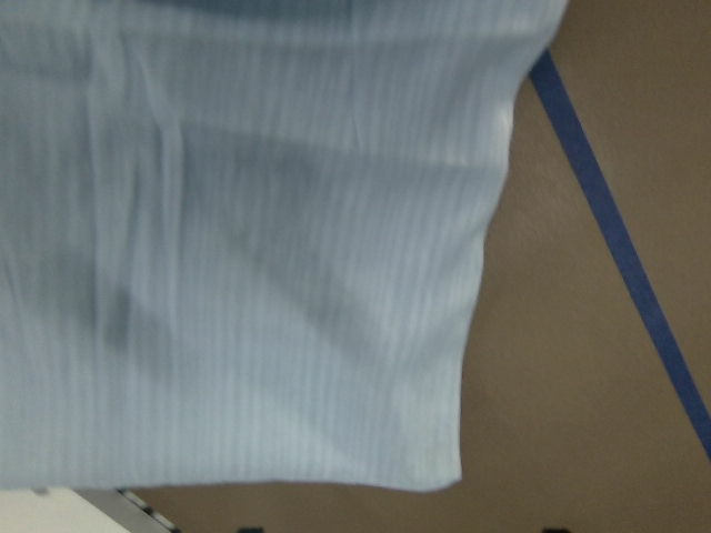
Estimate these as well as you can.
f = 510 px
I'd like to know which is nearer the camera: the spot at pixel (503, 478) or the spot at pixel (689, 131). It's the spot at pixel (689, 131).
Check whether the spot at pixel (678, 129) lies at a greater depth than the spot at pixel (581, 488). No
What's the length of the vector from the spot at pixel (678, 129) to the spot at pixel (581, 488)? Looks like 17.7 centimeters.
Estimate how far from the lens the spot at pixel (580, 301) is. Maybe 22.4 centimeters.
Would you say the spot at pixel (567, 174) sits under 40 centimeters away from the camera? Yes
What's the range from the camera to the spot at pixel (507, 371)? Close to 23.4 centimeters.
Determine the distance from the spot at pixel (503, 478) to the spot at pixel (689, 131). Best guess: 17.7 centimeters.
